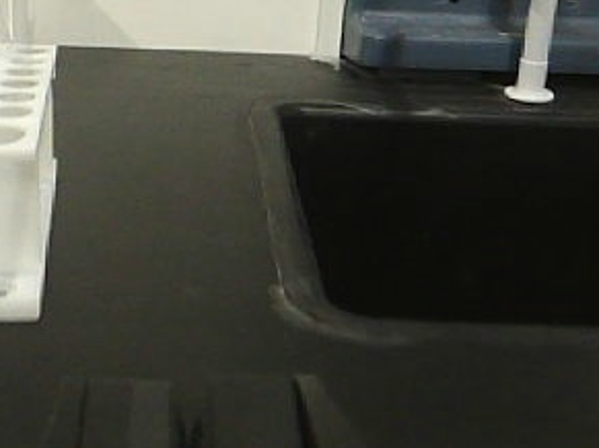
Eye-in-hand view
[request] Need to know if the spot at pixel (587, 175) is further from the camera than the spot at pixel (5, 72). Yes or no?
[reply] yes
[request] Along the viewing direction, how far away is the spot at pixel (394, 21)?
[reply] 107.0 cm
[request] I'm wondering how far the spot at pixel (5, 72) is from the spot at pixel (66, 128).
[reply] 21.7 cm
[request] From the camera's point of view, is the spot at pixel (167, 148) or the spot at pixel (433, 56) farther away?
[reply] the spot at pixel (433, 56)
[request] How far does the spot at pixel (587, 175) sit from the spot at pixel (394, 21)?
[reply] 25.2 cm
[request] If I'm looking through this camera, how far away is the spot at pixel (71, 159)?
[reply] 76.6 cm
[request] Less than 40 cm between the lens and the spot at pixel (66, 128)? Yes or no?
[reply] no
